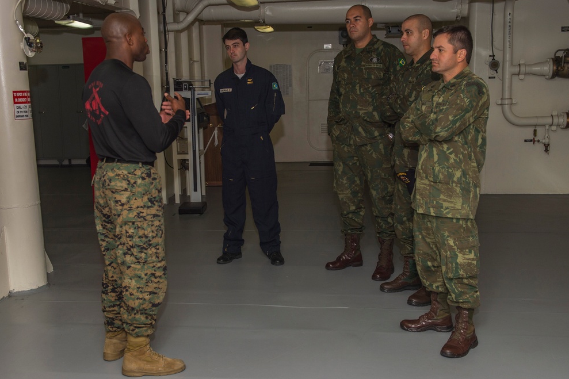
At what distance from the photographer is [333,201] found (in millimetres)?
6536

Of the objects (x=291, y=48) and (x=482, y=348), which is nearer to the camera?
(x=482, y=348)

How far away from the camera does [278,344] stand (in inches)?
115

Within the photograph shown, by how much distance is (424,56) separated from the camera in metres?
3.35

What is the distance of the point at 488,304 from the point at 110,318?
7.43 feet

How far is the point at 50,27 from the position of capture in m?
9.17

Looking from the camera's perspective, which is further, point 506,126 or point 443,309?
point 506,126

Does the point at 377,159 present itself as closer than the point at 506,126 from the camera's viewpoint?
Yes

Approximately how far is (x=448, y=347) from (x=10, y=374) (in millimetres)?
2189

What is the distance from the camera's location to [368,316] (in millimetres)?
3274

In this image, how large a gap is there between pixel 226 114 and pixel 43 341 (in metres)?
2.11

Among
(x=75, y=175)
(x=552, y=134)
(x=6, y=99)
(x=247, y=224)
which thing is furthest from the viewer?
(x=75, y=175)

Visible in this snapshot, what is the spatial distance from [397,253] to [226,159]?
5.27 ft

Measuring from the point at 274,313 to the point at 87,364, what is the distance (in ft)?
3.66

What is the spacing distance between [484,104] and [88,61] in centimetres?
403

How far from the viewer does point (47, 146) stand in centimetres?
998

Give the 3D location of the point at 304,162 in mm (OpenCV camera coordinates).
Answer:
(356, -479, 9648)

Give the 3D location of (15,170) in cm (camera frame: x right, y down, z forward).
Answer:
(-180, -13, 365)

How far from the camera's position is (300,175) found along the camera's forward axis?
8.43m

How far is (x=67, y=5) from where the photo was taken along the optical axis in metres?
4.46

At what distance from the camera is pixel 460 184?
2.70 metres

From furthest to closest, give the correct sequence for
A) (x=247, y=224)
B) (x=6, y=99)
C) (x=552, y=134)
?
(x=552, y=134), (x=247, y=224), (x=6, y=99)

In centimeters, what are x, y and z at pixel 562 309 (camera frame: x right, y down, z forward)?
(170, 73, 333)
